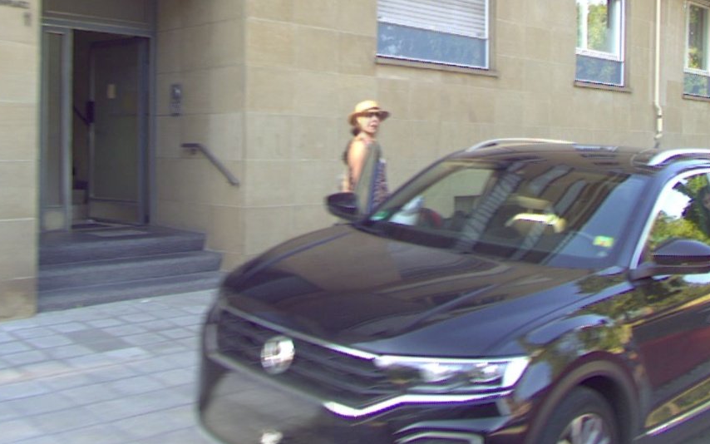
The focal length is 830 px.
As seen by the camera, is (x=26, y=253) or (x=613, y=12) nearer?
(x=26, y=253)

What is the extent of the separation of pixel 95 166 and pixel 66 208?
146 cm

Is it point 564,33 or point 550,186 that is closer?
point 550,186

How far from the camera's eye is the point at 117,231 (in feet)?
26.6

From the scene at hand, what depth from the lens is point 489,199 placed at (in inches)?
205

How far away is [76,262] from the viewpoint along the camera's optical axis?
23.7ft

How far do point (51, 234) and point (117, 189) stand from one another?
1.85 meters

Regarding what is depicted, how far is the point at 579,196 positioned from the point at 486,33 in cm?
567

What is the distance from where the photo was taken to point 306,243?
3965mm

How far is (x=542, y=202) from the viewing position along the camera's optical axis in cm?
514

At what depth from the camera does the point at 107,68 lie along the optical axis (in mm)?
9533

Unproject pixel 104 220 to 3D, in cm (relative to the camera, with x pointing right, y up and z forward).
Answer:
(-291, 1, 932)

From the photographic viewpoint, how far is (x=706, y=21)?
55.9 feet

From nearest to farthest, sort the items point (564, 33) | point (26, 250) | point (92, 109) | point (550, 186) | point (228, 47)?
point (550, 186) < point (26, 250) < point (228, 47) < point (92, 109) < point (564, 33)

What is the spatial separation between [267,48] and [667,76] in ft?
30.5

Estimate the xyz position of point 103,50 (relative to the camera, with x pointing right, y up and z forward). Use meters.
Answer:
(-3.00, 1.96, 9.47)

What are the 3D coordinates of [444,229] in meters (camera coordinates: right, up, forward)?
(0.41, -0.03, 4.00)

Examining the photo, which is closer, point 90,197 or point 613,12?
point 90,197

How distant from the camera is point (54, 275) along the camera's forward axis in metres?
6.97

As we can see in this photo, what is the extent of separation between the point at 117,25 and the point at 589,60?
7.65 metres

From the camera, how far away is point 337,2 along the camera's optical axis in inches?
346

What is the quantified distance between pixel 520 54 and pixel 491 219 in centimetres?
676

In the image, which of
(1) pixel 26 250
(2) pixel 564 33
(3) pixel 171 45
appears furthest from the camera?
(2) pixel 564 33
